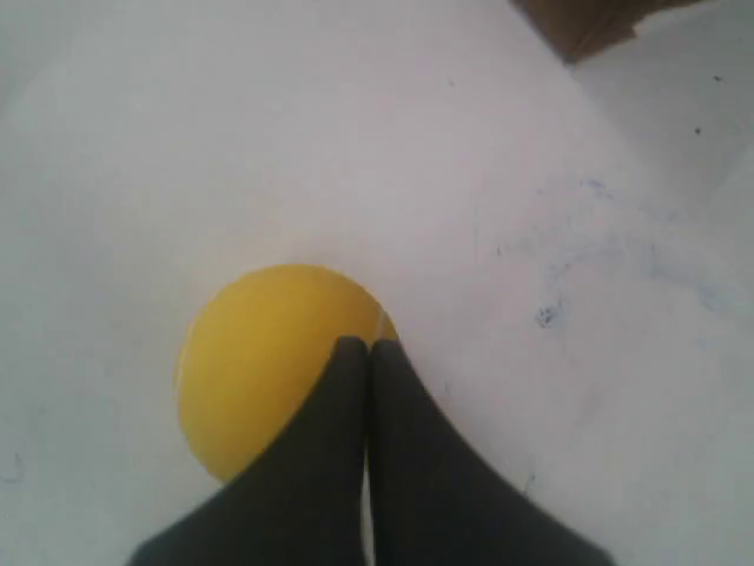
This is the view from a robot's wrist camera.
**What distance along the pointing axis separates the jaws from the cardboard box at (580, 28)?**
10.9 centimetres

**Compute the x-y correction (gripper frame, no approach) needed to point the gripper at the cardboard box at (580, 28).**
7.0 centimetres to the right, 7.6 centimetres up

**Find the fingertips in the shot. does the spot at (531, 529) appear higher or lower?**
lower

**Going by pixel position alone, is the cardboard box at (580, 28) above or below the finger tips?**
above

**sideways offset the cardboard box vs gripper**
7.0 centimetres to the right

